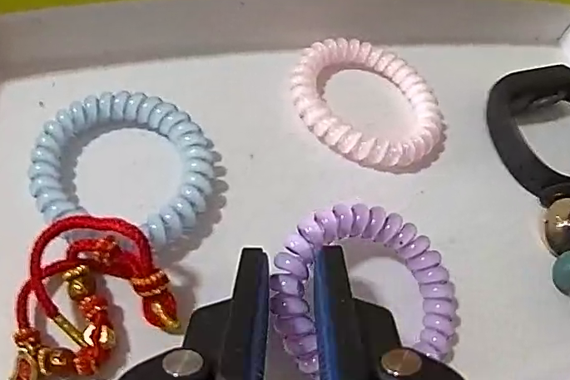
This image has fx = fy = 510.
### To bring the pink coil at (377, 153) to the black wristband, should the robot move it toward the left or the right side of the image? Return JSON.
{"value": "right"}

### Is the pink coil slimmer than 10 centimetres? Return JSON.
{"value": true}

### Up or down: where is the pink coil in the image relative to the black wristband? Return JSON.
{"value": "down"}

